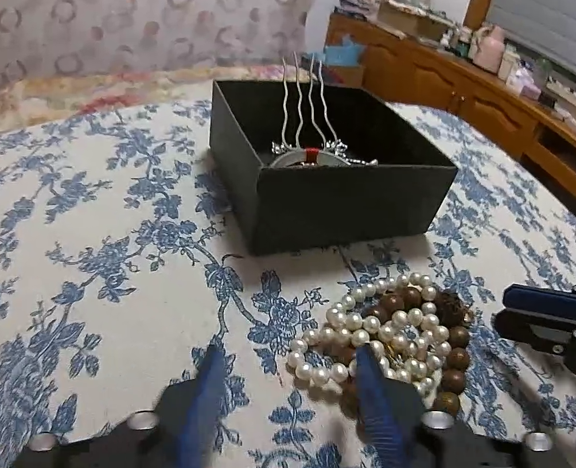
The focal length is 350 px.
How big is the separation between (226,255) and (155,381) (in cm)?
8.1

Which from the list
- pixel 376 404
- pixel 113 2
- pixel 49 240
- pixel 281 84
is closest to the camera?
pixel 376 404

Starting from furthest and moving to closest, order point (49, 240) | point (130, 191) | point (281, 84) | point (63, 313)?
1. point (281, 84)
2. point (130, 191)
3. point (49, 240)
4. point (63, 313)

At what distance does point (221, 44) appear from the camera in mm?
1871

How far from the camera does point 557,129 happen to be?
0.980 metres

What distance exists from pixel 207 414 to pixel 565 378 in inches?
8.45

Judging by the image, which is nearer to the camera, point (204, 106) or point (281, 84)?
point (281, 84)

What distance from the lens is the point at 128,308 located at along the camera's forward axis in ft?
0.505

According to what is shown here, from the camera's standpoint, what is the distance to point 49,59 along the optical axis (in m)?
1.438

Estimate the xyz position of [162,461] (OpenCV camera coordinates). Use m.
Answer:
(-0.027, 0.048, 0.060)

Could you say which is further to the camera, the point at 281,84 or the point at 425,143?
the point at 281,84

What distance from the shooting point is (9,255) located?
162 millimetres

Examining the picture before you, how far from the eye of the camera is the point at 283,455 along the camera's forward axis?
116 millimetres

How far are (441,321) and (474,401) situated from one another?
46 mm

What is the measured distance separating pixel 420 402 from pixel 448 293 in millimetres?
103

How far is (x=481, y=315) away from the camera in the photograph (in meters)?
0.188

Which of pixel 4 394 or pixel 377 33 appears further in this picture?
pixel 377 33

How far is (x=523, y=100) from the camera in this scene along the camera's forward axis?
1112 millimetres

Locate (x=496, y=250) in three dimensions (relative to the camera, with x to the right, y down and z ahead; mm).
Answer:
(162, 10, 241)

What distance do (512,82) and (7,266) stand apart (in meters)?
1.675

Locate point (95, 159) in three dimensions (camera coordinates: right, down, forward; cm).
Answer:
(-15.0, -6.1, 24.3)

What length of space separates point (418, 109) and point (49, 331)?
1.603 feet

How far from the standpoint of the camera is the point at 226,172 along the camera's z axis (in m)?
0.223
